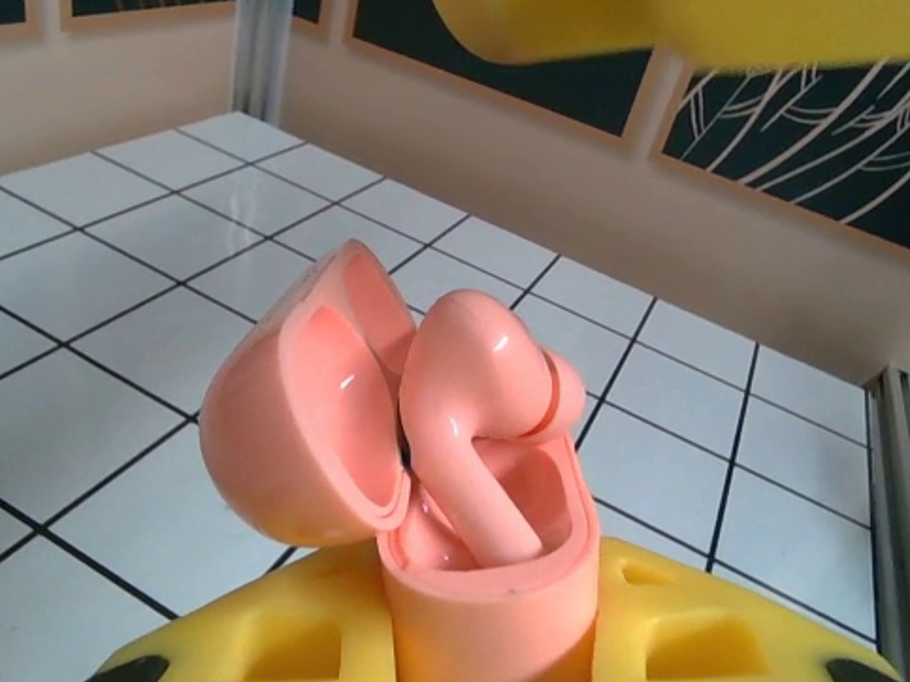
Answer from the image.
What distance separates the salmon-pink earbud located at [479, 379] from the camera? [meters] About 0.078 meters from the camera.
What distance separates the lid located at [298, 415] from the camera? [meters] About 0.068 meters from the camera.
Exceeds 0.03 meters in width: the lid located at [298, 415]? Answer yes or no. No
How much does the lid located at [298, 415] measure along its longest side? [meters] It's about 0.030 meters long.
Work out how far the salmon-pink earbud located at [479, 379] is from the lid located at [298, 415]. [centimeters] I'd say 2.0 centimeters.
